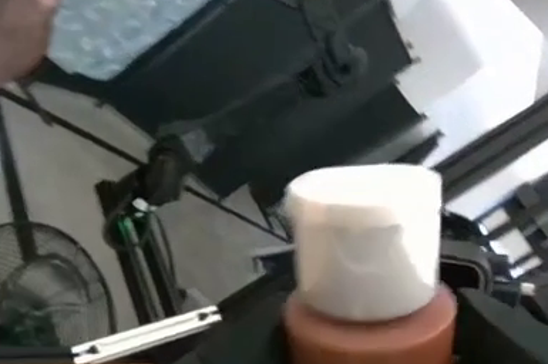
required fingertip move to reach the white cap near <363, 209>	left: 0.3 inches / up: 1.3 inches / back: 0.8 inches
